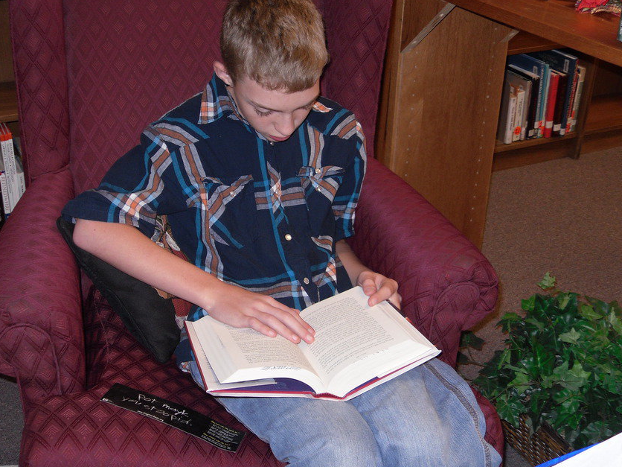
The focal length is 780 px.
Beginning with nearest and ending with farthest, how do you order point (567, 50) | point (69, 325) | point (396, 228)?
point (69, 325) < point (396, 228) < point (567, 50)

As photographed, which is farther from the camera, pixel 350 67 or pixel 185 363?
pixel 350 67

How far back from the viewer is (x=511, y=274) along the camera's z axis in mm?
2461

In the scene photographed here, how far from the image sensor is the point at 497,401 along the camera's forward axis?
1.63 m

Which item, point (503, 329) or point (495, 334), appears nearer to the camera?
point (503, 329)

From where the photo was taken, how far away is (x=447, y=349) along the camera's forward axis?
4.50 ft

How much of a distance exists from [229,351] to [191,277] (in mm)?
157

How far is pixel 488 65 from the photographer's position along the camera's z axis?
7.23 ft

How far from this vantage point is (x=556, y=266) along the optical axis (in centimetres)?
251

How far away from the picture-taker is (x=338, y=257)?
57.8 inches

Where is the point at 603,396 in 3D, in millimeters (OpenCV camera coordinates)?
(554, 309, 1526)

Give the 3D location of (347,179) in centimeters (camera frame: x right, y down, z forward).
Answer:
(7, -10, 147)

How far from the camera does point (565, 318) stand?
5.35ft

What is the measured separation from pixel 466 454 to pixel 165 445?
1.44 ft

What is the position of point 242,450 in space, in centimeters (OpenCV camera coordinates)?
(-10, 32, 117)

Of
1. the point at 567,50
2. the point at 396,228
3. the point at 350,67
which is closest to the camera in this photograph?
the point at 396,228

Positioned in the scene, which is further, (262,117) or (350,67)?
(350,67)

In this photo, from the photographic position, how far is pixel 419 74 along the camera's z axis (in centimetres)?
215

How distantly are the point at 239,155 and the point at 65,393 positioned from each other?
0.49 meters

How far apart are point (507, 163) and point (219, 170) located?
207cm

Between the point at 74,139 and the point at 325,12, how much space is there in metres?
0.62

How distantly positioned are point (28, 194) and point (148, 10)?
1.52ft

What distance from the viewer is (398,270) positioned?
4.54 ft
